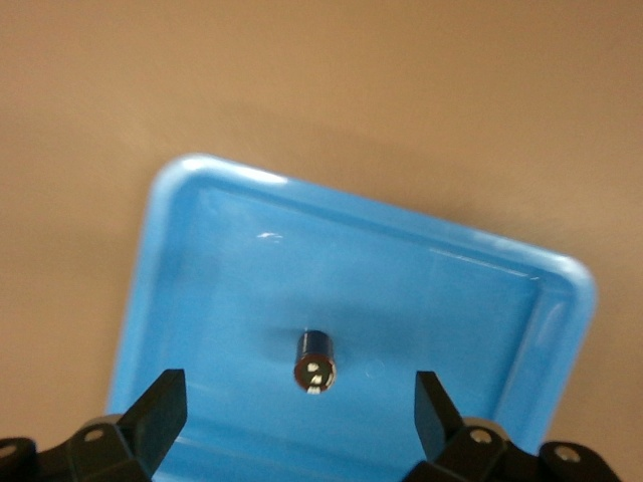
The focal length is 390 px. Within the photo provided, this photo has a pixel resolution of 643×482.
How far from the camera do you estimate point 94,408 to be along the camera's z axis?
0.320 metres

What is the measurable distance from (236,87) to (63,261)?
0.189 meters

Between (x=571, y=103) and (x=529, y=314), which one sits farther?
(x=529, y=314)

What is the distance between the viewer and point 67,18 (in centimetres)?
27.1

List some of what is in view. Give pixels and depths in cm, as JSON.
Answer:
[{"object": "capacitor", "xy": [315, 362], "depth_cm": 26.8}]

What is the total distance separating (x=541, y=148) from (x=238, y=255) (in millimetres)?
244

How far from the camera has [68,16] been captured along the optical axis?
0.271m

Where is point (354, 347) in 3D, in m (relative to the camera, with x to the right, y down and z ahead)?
(0.024, 0.083, 0.315)

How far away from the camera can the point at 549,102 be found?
0.287 m

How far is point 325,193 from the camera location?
0.853 ft

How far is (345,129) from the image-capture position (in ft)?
0.944

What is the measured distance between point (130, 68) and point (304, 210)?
16.1 cm

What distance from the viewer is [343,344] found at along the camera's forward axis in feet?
1.032

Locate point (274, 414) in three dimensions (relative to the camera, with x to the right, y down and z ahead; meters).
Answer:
(-0.042, 0.141, 0.323)

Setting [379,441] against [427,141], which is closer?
[427,141]

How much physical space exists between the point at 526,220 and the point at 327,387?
0.198 m

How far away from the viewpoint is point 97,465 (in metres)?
0.089

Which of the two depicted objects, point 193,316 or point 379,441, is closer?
point 193,316
